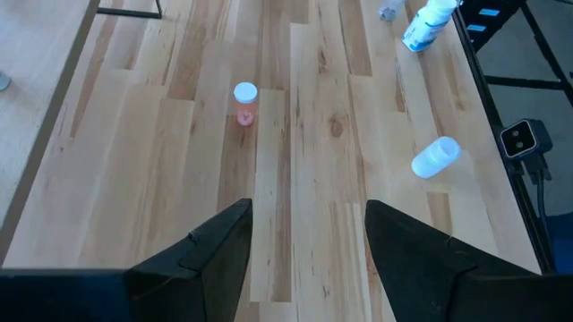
In this shot, the vertical image direction of the white cap near column 245, row 89 with respect to the bottle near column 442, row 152 is up.
Horizontally, the gripper falls on this side of the white cap near column 245, row 89 in the photo: right
To be in the horizontal centre of the wrist-camera image, the bottle would need to be nudged to the left.
